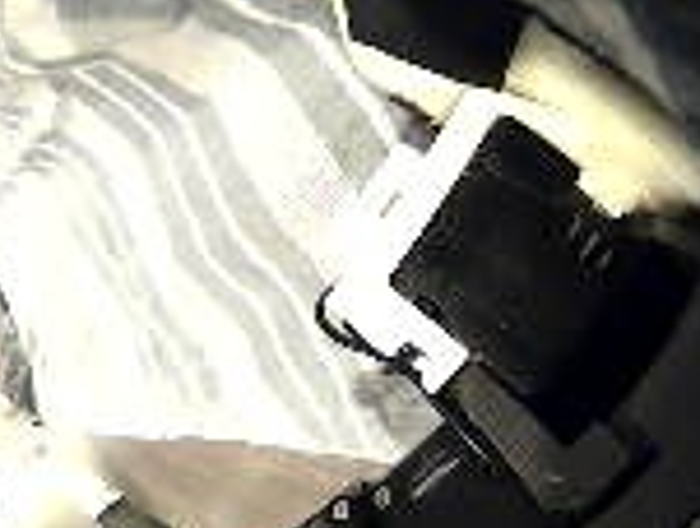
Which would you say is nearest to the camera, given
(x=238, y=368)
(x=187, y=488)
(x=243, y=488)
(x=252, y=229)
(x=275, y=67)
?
(x=275, y=67)

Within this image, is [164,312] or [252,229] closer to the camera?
[252,229]

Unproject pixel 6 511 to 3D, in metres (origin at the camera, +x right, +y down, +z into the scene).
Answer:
(-3.938, 3.003, 2.137)

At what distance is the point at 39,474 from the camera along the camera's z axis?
271.7cm

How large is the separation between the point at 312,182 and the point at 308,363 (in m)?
0.061

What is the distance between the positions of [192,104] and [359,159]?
0.176 feet

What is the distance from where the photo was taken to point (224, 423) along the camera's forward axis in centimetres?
14.1

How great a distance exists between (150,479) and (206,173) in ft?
1.262

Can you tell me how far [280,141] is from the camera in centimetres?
9.4

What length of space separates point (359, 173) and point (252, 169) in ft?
0.103

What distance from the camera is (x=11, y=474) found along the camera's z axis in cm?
240.4

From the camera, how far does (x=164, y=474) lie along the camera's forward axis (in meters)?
0.272

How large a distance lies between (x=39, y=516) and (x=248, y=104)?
542.6cm

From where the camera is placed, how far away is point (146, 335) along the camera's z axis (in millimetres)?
136

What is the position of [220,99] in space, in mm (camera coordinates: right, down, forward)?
(-34, -49, 93)

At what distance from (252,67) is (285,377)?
0.103m

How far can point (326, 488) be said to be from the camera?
0.157m

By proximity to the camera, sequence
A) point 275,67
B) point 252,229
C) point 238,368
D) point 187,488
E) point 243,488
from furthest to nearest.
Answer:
point 187,488, point 243,488, point 238,368, point 252,229, point 275,67

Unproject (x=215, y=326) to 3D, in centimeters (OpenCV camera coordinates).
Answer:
(-5.0, 2.3, 12.4)

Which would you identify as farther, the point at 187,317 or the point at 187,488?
the point at 187,488

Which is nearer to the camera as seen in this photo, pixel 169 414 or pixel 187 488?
pixel 169 414

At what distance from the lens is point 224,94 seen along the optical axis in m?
0.092

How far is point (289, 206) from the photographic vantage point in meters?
0.101
